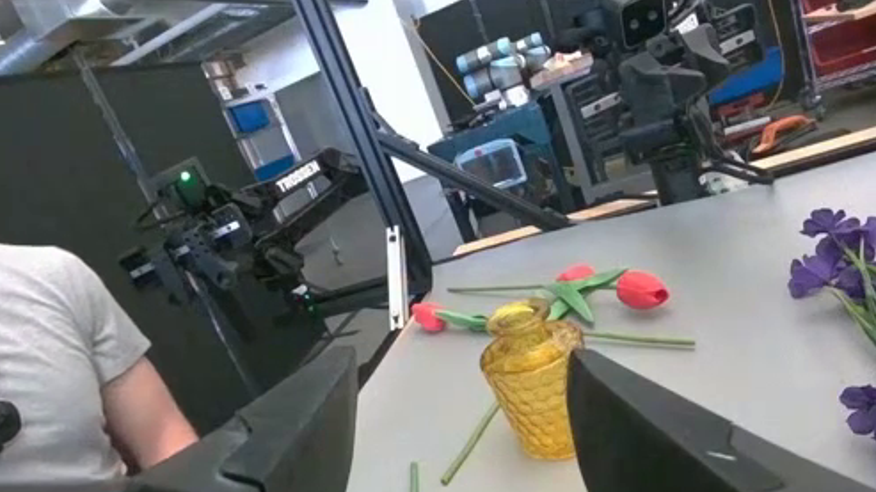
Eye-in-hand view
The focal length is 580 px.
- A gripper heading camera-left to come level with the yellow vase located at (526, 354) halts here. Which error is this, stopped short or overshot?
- Overshot
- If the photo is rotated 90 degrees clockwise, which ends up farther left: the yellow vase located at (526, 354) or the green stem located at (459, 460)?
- The green stem
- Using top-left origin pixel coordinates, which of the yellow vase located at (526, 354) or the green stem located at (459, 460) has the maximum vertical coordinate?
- The green stem
